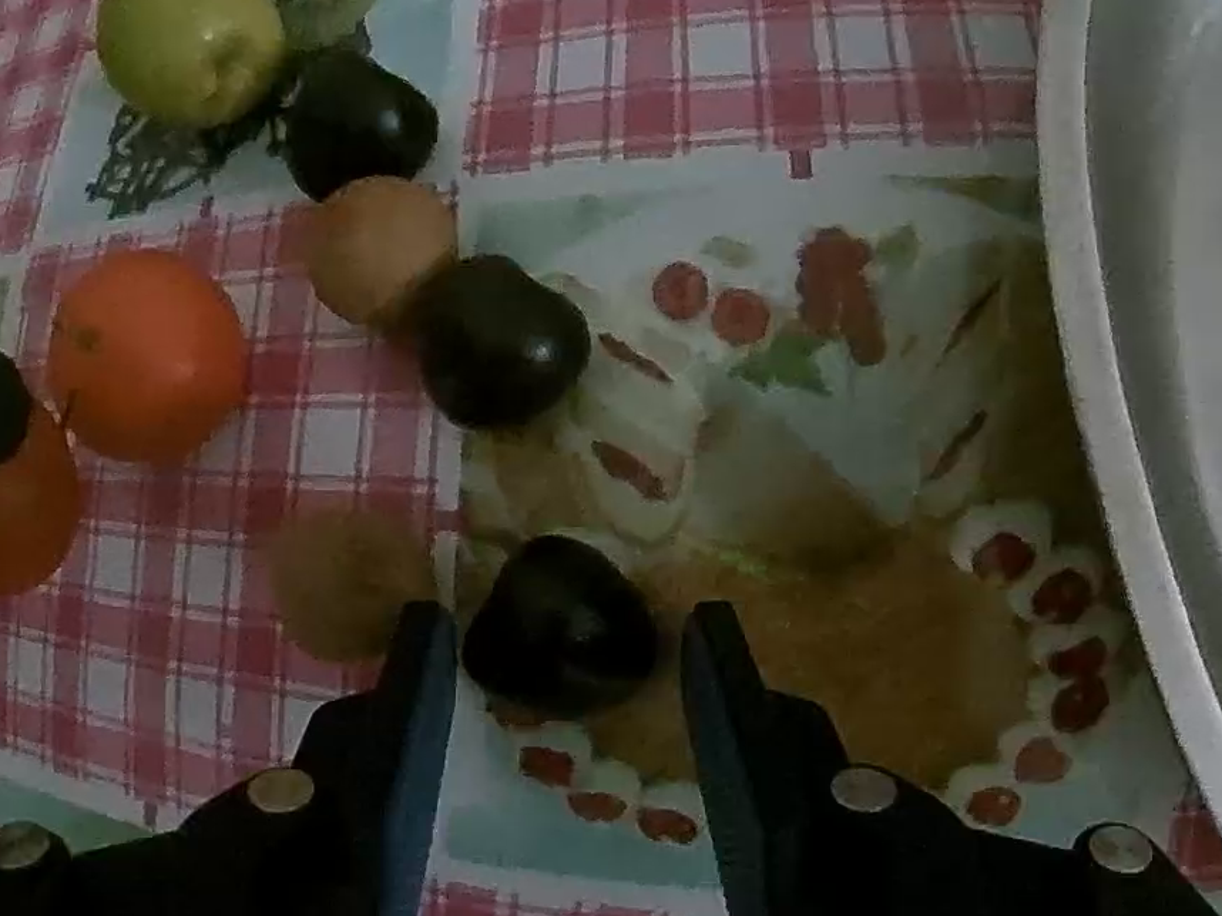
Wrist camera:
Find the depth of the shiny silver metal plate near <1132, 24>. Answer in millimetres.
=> 106 millimetres
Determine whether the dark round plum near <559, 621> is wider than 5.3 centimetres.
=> No
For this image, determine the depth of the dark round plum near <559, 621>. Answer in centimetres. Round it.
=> 12 centimetres
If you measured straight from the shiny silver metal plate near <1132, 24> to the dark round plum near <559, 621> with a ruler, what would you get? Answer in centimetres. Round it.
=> 13 centimetres
